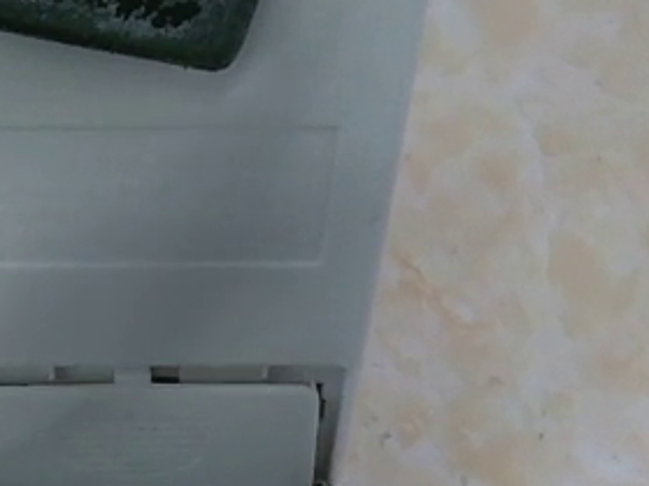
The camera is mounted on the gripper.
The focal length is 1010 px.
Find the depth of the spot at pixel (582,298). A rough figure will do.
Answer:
33 centimetres
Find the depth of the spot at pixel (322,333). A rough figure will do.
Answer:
13 centimetres
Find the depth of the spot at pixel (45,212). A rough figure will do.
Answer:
11 centimetres
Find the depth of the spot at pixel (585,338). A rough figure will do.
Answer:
33 centimetres
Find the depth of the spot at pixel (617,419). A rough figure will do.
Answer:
33 centimetres
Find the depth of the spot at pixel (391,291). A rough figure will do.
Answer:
32 centimetres
